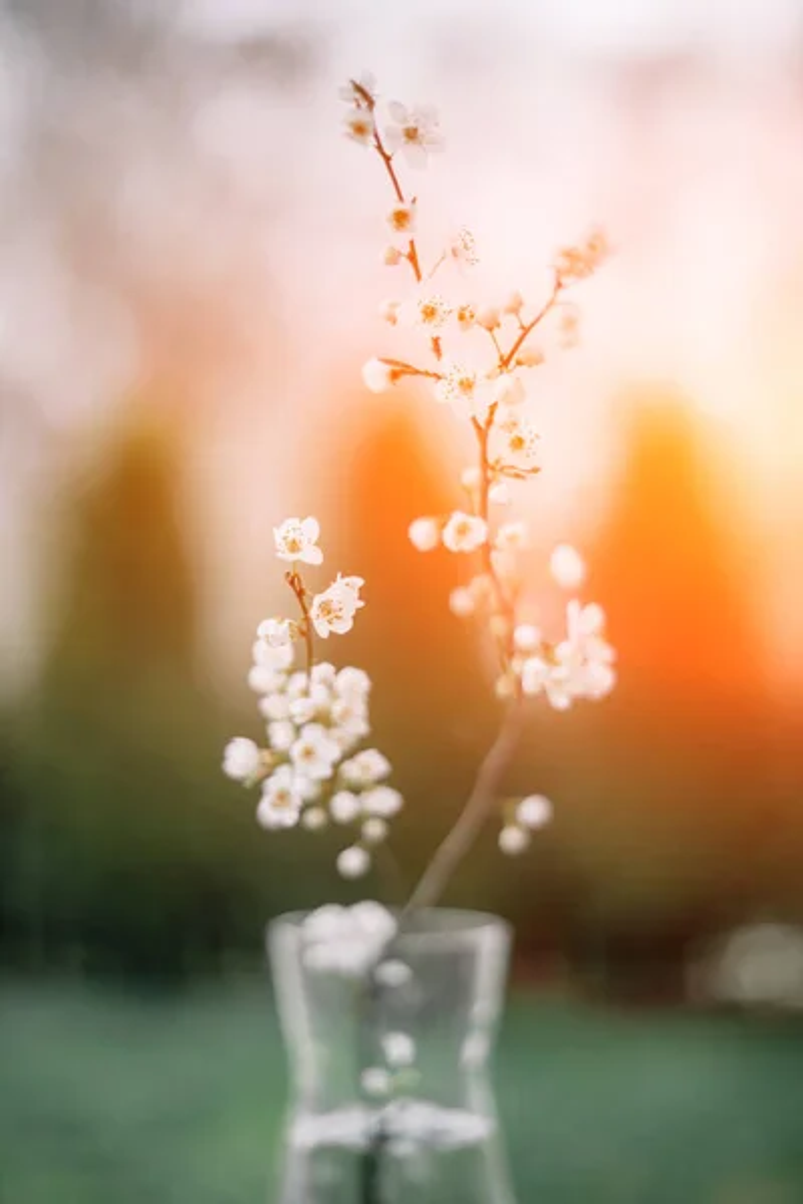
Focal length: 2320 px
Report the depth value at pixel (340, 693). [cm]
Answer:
78.7 cm
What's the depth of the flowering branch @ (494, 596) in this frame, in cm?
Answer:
83.5 cm
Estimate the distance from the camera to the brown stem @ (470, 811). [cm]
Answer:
88.0 cm
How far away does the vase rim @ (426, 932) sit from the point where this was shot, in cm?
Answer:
79.3 cm
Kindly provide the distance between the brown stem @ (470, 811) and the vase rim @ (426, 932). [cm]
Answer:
9.5 cm
